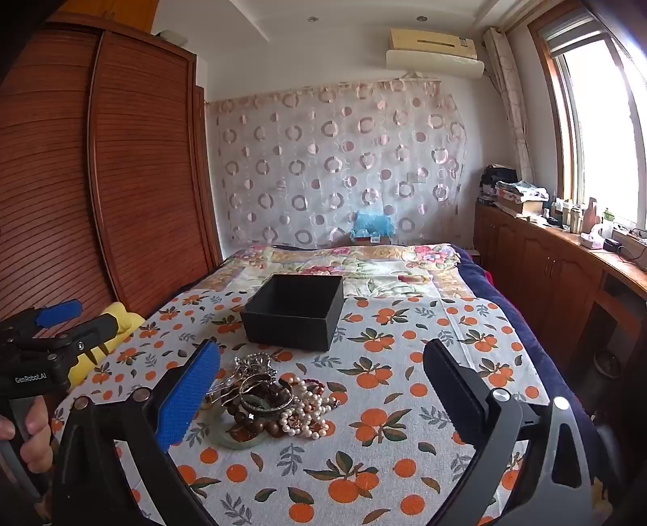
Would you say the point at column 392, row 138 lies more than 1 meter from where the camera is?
yep
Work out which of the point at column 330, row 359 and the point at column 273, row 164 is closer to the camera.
Going with the point at column 330, row 359.
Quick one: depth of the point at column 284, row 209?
It's 2.221 meters away.
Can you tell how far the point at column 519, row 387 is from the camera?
Somewhere near 0.211 meters.
